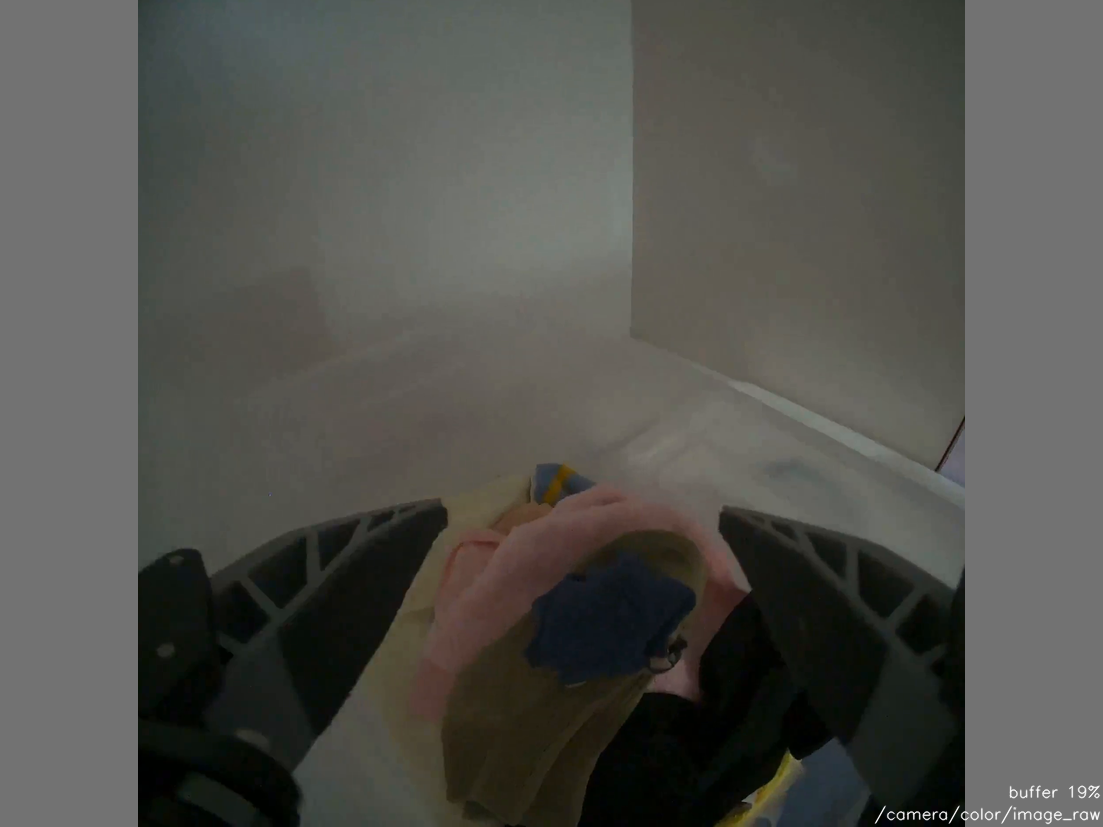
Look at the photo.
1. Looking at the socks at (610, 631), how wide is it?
approximately 7.2 centimeters
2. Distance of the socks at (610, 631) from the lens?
approximately 21.5 centimeters
